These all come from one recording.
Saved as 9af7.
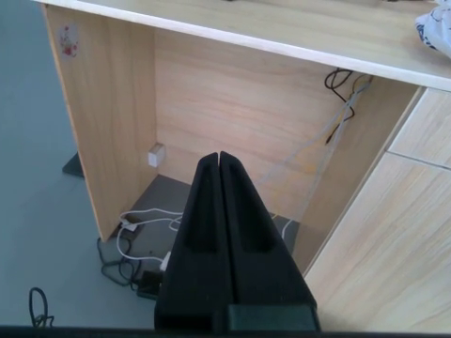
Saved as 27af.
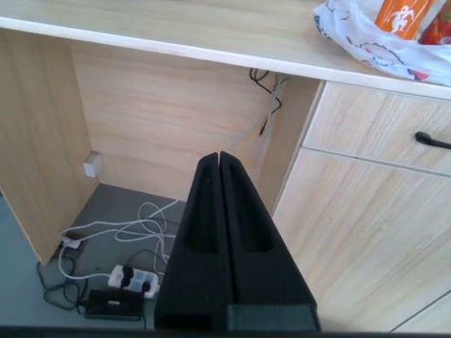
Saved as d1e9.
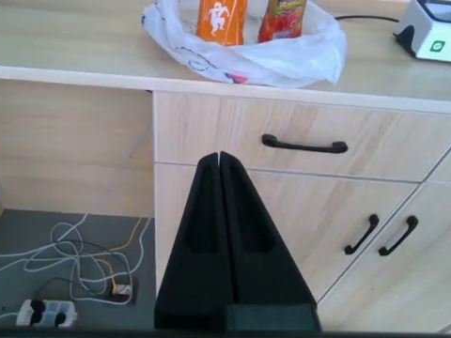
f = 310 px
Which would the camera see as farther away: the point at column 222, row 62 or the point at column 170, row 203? The point at column 170, row 203.
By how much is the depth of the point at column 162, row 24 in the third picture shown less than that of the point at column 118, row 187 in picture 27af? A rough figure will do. 1048 mm.
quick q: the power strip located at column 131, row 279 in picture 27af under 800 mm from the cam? No.
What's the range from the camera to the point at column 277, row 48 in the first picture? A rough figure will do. Approx. 552 mm.
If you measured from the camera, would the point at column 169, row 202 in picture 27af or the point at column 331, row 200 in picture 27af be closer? The point at column 331, row 200 in picture 27af.
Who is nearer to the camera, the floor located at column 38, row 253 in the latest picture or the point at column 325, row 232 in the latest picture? The point at column 325, row 232 in the latest picture.
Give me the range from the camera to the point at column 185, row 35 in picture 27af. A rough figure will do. Approx. 523 mm.
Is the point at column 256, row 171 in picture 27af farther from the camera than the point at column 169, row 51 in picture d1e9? Yes.
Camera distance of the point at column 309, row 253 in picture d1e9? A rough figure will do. Approx. 710 mm.
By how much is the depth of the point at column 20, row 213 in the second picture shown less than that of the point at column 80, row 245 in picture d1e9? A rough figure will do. 256 mm.
